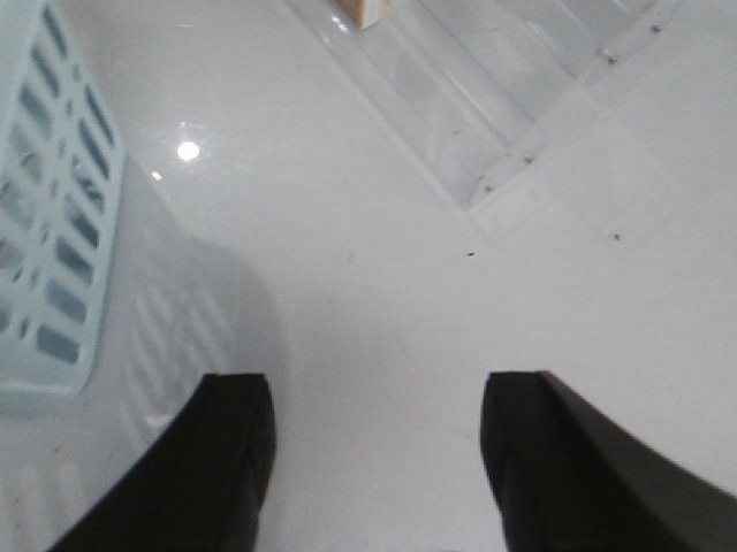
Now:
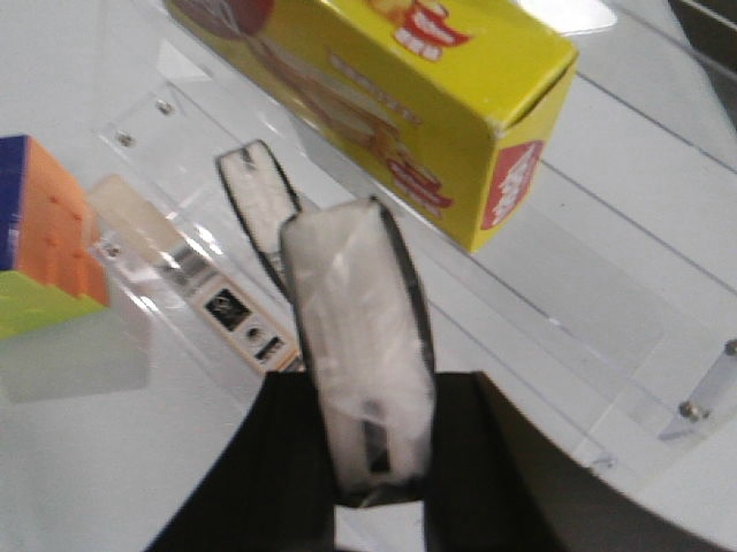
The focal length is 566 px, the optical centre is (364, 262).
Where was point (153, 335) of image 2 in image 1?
out of view
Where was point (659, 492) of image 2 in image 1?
[680, 148]
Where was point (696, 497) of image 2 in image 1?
[713, 157]
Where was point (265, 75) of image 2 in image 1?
out of view
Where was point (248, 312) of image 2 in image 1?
out of view
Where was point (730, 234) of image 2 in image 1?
out of view
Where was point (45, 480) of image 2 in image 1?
[116, 58]
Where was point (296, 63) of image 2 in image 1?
out of view
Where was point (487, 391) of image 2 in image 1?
on the gripper
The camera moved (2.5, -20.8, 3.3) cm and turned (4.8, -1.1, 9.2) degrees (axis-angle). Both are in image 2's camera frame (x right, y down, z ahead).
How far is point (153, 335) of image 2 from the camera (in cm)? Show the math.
In image 1: out of view, so can't triangulate
Depth ≈ 38.4 cm
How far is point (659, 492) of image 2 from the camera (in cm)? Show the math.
In image 1: (680, 148)
Lens distortion: small
Corrected for the turn = (680, 148) rotated by (-4.8, 1.1, -9.2) degrees = (670, 146)
Parallax in y = 146 − 492 = -346 px
Pixels from centre = 146 − 262 = -116 px
Depth = (focal length × move down − pixels from centre × move ahead) / parallax = (566 × (-20.8) − (-116) × 3.3) / (-346) = (-11772.8 − (-382.8)) / (-346) = -11390 / (-346) = 32.9 cm
